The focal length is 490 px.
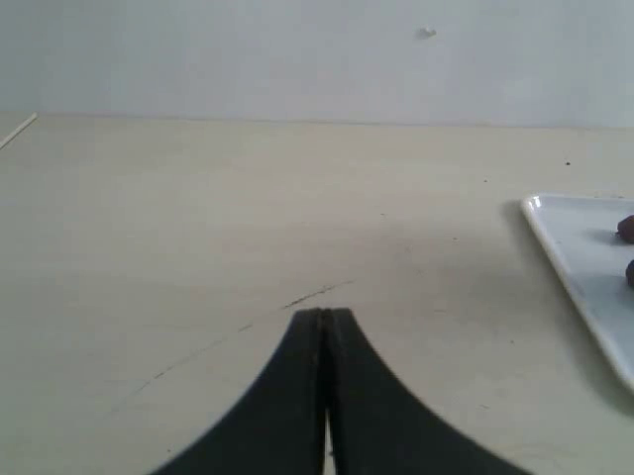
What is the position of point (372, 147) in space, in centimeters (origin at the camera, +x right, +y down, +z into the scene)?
(7.4, -8.7, 62.7)

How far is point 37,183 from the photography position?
1.724ft

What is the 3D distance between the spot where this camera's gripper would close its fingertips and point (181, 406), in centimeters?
22.2

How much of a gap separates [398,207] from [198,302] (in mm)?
231

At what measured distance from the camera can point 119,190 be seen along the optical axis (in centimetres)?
51.9

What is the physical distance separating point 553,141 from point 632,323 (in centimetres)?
34.2

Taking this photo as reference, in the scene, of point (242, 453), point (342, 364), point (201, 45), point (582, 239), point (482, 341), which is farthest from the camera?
point (201, 45)

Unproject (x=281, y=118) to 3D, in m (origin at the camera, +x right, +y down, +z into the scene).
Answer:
(-0.047, -0.136, 0.683)

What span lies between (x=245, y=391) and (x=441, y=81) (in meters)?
0.50

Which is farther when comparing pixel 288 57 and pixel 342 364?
pixel 288 57

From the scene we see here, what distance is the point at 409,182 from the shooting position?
553 mm

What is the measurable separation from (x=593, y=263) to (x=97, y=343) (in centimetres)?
41.1

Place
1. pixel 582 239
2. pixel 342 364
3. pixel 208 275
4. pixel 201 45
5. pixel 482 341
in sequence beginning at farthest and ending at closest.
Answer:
pixel 201 45, pixel 582 239, pixel 208 275, pixel 482 341, pixel 342 364

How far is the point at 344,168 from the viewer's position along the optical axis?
1.889ft

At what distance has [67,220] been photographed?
470mm

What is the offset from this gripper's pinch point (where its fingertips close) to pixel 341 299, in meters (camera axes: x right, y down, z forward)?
(0.019, 0.035, 0.270)

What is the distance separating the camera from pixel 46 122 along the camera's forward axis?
2.181 feet

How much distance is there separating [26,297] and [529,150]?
1.883 feet

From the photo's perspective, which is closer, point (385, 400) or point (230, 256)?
point (385, 400)

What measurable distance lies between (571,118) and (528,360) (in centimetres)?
47.0

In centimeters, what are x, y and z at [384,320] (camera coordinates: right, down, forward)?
(5.3, 8.0, 37.1)

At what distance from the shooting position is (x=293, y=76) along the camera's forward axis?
647 mm

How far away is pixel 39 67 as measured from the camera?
636 mm

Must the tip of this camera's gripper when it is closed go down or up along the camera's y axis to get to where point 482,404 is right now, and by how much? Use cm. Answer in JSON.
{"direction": "down", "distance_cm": 8.8}

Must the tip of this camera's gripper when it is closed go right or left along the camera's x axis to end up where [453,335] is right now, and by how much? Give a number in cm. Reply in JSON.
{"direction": "right", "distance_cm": 10.0}

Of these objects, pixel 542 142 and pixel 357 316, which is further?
pixel 542 142

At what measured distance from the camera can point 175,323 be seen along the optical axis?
36.4cm
